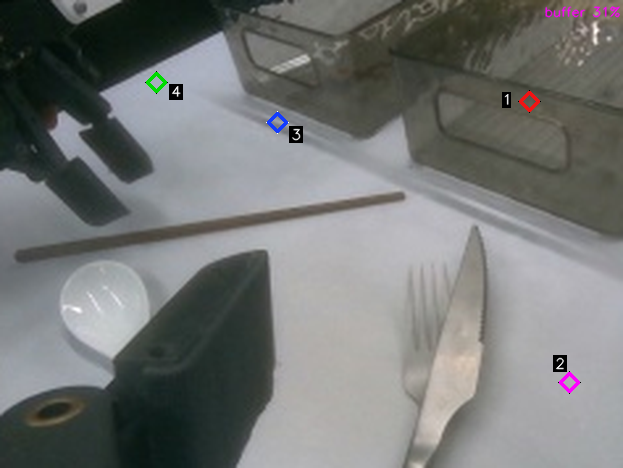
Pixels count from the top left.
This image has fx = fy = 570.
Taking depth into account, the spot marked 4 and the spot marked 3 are 16.5 cm apart.
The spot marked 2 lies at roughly 22.7 cm from the camera.
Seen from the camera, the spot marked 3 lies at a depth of 45.3 cm.
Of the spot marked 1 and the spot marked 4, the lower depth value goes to the spot marked 1.
